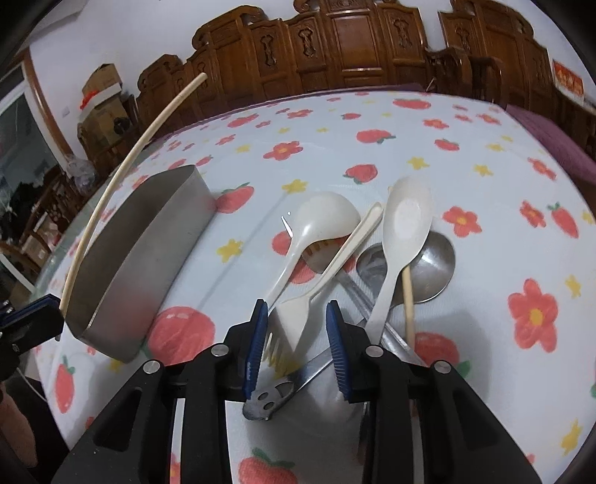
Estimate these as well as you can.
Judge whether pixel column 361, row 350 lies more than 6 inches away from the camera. No.
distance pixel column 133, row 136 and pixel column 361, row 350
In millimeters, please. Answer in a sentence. The Euclidean distance from pixel column 133, row 136 to pixel column 361, row 350 measures 2158 millimeters.
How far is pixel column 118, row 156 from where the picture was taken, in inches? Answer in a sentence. The camera is separated from pixel column 118, row 156 by 51.6 inches.
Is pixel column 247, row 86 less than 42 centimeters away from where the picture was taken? No.
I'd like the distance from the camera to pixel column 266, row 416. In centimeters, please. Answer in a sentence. Pixel column 266, row 416 has a depth from the camera of 10.3 centimeters.
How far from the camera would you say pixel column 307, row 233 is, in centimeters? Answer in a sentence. In camera coordinates, pixel column 307, row 233 has a depth of 15.8 centimeters.
